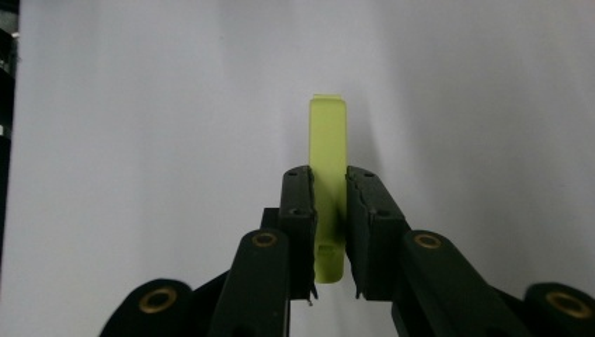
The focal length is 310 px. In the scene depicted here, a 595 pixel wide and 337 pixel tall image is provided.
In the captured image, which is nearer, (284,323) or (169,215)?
(284,323)

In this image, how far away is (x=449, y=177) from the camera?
13.3 centimetres

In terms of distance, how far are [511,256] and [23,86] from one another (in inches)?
10.79

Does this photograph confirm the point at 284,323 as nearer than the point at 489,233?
Yes

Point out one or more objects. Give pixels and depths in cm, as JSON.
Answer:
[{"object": "flat strip", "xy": [327, 195], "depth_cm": 8.8}]

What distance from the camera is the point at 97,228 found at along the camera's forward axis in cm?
15.3

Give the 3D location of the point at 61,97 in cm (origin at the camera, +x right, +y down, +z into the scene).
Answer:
(-13.8, -4.1, 17.7)

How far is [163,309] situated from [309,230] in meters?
0.03

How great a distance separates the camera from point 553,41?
141 millimetres

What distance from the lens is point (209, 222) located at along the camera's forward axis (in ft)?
0.47

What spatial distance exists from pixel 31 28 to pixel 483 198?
0.28 metres

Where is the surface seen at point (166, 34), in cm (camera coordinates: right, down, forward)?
(-7.6, -7.8, 17.6)

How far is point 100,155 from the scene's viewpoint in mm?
163

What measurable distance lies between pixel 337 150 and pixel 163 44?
140 mm

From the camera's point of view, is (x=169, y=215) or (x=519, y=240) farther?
(x=169, y=215)

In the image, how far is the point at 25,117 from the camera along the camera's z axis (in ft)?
0.58

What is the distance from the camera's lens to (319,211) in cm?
8.8

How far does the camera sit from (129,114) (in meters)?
0.17
